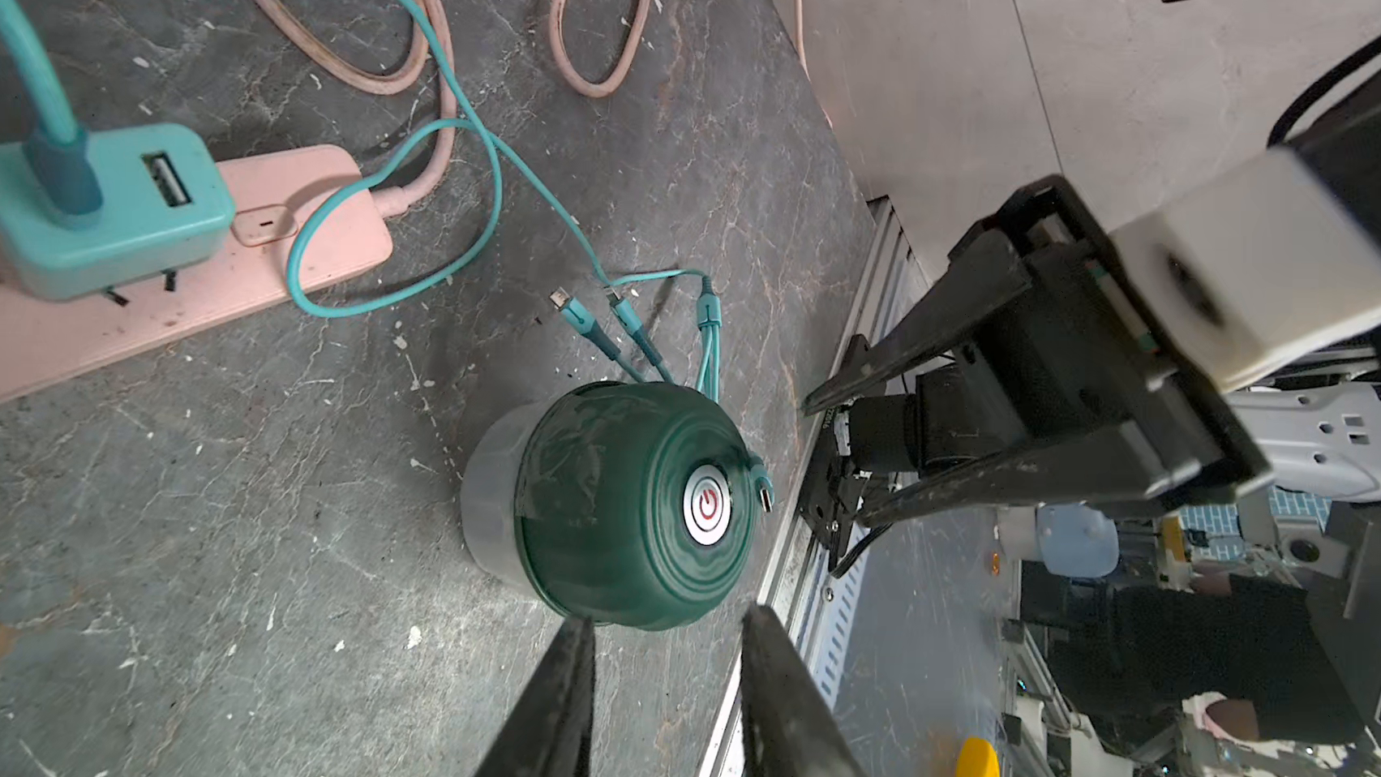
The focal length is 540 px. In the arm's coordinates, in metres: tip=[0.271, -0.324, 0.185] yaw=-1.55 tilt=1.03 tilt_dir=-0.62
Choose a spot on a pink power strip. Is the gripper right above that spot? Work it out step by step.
Pink power strip: at (101, 312)
Going straight down, the gripper lands at: (359, 574)
Gap right in the picture ~ -0.086 m
Gap up in the picture ~ 0.072 m
Picture right, in the arm's axes = (cos(yaw), sin(yaw)) = (cos(-1.55), sin(-1.55)) = (0.021, -1.000)
Picture up, in the arm's axes = (-sin(yaw), cos(yaw)) = (1.000, 0.021)
Move = gap right * picture right + gap up * picture up = -0.086 * (0.021, -1.000) + 0.072 * (1.000, 0.021) = (0.070, 0.088) m
Goal = tip + move = (0.271, -0.324) + (0.070, 0.088) = (0.341, -0.236) m
Distance to move = sqrt(0.070**2 + 0.088**2) = 0.112 m
Lined up (within 0.02 m)? 0.112 >= 0.02, so no
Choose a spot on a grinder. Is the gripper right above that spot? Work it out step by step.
Grinder: at (633, 506)
Going straight down, the gripper lands at: (359, 574)
Gap right in the picture ~ 0.039 m
Gap up in the picture ~ 0.023 m
Picture right, in the arm's axes = (cos(yaw), sin(yaw)) = (cos(-1.55), sin(-1.55)) = (0.021, -1.000)
Picture up, in the arm's axes = (-sin(yaw), cos(yaw)) = (1.000, 0.021)
Move = gap right * picture right + gap up * picture up = 0.039 * (0.021, -1.000) + 0.023 * (1.000, 0.021) = (0.024, -0.039) m
Goal = tip + move = (0.271, -0.324) + (0.024, -0.039) = (0.295, -0.363) m
Distance to move = sqrt(0.024**2 + (-0.039)**2) = 0.046 m
Lined up (within 0.02 m)? 0.046 >= 0.02, so no
